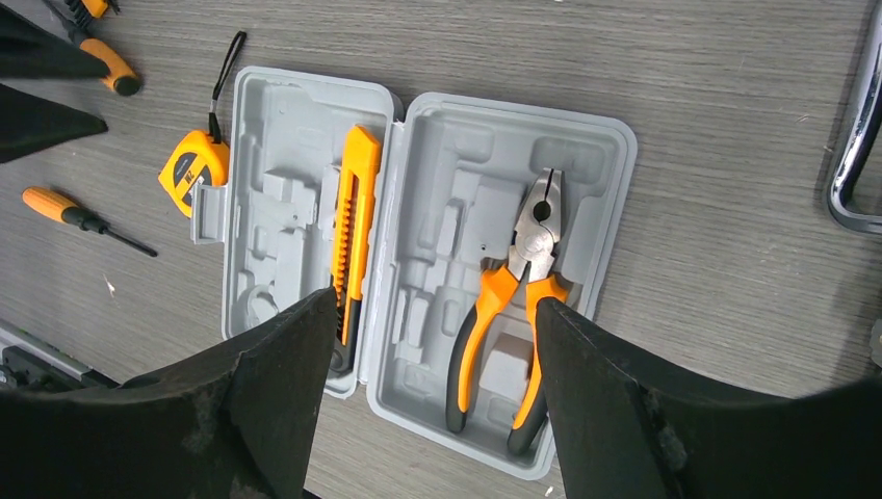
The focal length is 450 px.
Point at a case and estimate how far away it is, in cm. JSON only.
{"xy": [469, 148], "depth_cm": 25.3}
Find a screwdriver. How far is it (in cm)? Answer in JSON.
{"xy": [47, 202], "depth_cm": 41.2}
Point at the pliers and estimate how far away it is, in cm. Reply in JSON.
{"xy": [527, 264], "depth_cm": 23.9}
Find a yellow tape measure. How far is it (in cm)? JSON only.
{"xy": [197, 165], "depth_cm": 32.4}
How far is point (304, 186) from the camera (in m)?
0.293
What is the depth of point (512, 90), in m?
0.246
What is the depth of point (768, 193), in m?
0.207
